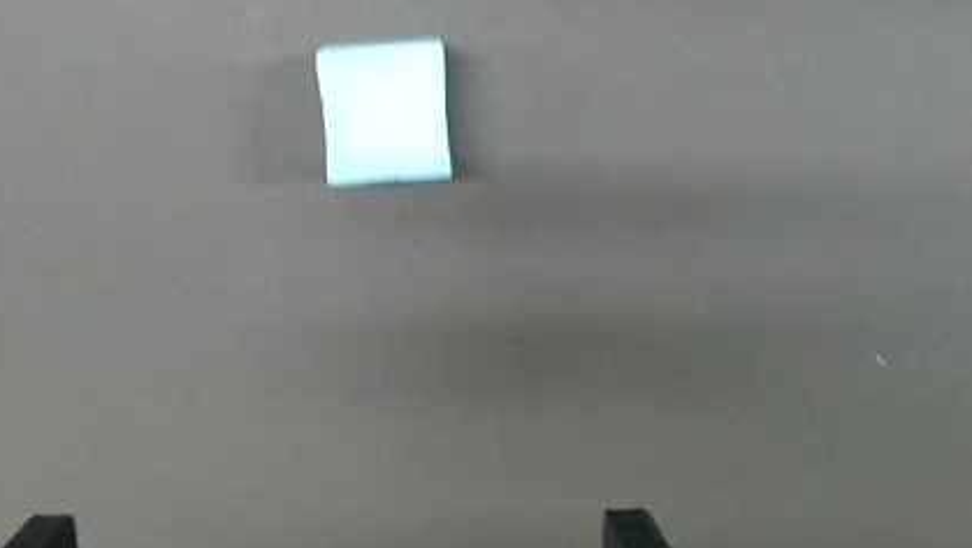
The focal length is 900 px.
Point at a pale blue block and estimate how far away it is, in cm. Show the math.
Pixel: (381, 87)
Edges: (379, 44), (388, 181)
Apparent span = √((388 - 379)² + (181 - 44)²) = 137 px
Real span ≈ 6.2 cm
Depth = focal length · real span / apparent span = 900 · 6.2 / 137 = 40.7 cm
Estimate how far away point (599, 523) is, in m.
0.51
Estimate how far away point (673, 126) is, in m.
0.46
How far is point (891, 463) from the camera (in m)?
0.51
